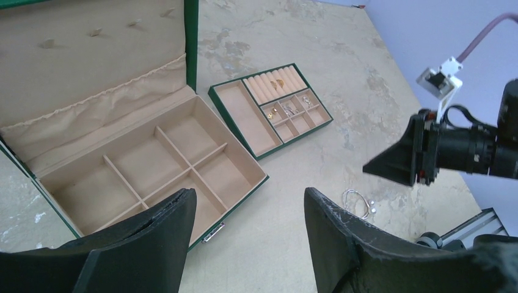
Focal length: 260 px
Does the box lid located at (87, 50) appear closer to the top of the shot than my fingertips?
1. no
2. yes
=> 2
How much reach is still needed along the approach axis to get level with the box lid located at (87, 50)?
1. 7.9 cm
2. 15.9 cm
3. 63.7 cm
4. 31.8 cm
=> 2
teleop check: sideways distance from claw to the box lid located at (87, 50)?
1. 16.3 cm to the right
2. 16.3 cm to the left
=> 2
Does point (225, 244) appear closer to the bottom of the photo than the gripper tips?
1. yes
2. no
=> 1
